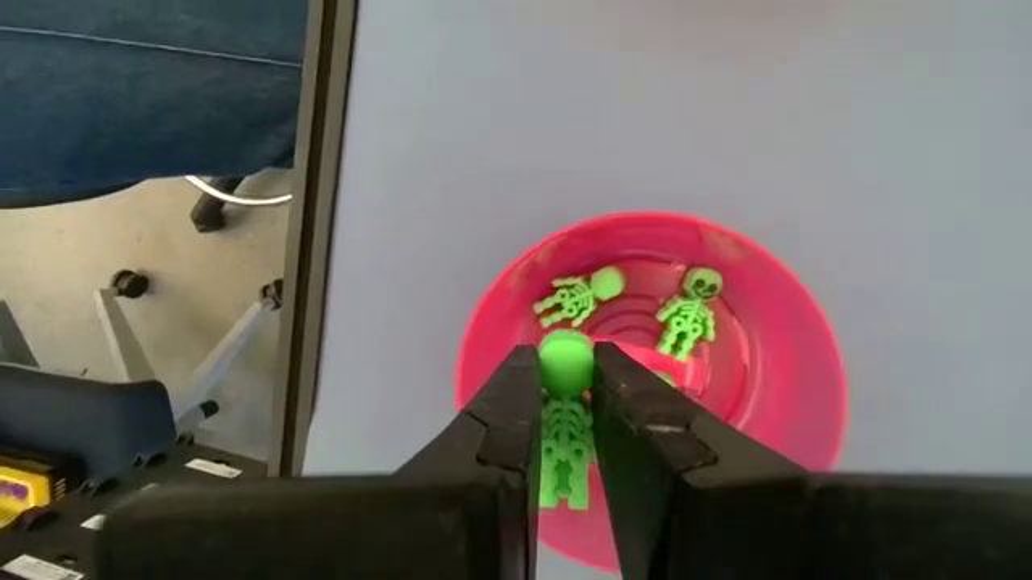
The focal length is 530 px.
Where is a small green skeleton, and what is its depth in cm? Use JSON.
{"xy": [686, 314], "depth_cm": 18.5}
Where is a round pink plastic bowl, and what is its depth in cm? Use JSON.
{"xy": [765, 376], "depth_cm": 18.8}
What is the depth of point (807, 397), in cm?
16.6
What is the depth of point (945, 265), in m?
0.18
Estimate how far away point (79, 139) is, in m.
0.37
